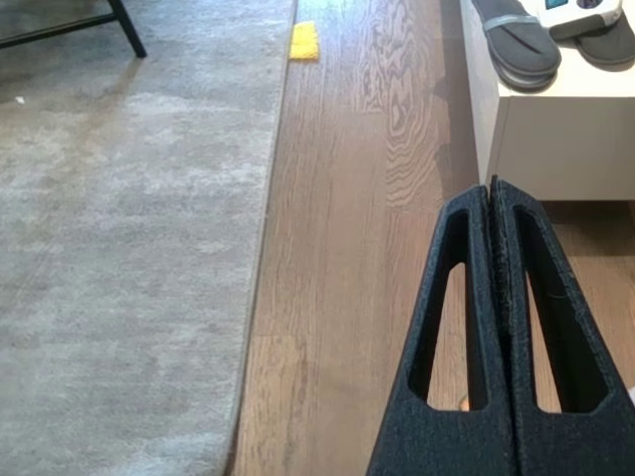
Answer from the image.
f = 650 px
Q: Give the range difference of the spot at pixel (71, 327) relative to the spot at pixel (182, 465). In feet, please.
A: 0.7 ft
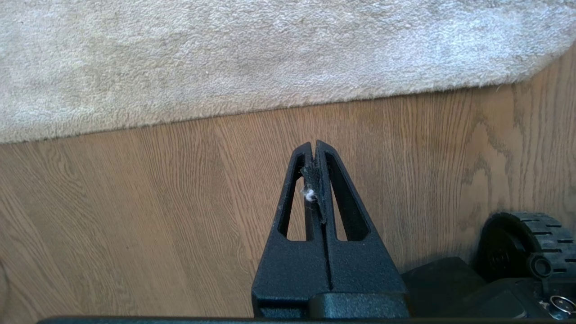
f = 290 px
Q: Give the range difference of the spot at pixel (183, 297) relative to the spot at pixel (397, 106). In feet, please.
A: 0.6 ft
